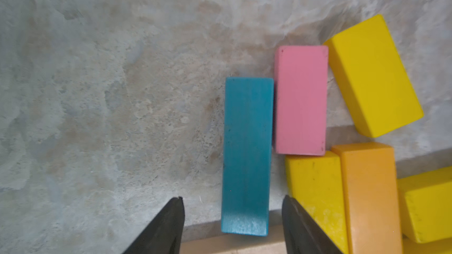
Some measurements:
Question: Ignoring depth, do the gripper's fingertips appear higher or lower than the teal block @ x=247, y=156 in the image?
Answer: lower

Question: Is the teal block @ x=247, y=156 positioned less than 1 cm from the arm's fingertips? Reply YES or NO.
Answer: NO

